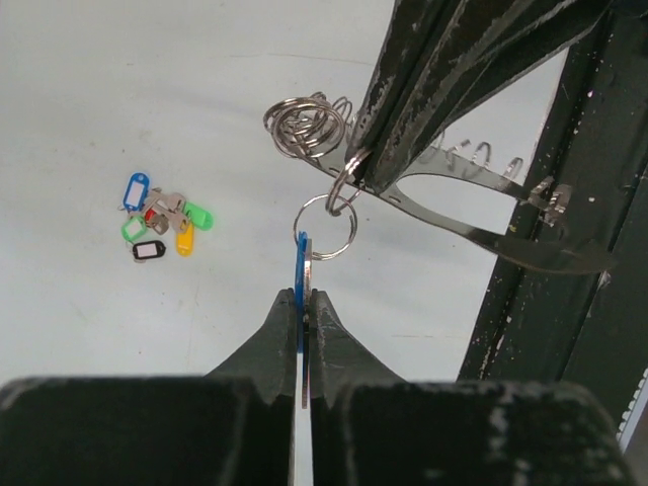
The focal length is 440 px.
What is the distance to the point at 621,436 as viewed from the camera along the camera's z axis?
0.397 m

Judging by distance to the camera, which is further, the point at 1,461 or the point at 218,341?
the point at 218,341

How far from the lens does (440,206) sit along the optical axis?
1.409 feet

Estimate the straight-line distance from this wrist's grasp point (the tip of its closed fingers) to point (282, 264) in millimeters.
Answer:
340

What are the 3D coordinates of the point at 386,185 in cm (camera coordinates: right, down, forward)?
(1.7, -1.6, 12.3)

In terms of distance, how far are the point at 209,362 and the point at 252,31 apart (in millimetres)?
387

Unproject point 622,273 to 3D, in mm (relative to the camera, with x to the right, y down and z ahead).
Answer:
(259, 27, 383)

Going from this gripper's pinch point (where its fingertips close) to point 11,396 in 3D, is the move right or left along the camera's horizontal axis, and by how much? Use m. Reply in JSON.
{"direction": "left", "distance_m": 0.018}

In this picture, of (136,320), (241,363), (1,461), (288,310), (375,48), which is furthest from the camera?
(136,320)

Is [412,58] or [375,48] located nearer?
[412,58]

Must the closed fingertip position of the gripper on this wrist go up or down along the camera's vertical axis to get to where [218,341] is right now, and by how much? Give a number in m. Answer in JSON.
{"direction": "down", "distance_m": 0.100}

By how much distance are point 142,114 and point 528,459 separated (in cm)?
57.4

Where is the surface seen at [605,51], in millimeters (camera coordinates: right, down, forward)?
(238, -162, 373)

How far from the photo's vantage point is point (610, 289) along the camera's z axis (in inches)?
15.23

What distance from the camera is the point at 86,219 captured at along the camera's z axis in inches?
22.35

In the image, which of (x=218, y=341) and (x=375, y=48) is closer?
(x=375, y=48)

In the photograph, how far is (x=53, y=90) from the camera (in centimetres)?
56.4

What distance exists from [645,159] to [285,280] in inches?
13.90

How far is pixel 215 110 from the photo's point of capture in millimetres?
493

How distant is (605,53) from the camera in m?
0.373

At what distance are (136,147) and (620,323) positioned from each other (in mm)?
547

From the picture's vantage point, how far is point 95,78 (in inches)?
21.29

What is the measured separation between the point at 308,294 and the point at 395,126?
56 mm

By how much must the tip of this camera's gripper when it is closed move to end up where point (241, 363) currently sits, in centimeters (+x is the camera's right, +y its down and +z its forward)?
(-1.0, 0.4, -6.6)

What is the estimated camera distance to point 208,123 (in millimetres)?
498

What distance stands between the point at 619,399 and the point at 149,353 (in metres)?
0.518

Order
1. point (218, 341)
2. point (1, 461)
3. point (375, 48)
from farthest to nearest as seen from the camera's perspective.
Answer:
point (218, 341) > point (375, 48) > point (1, 461)
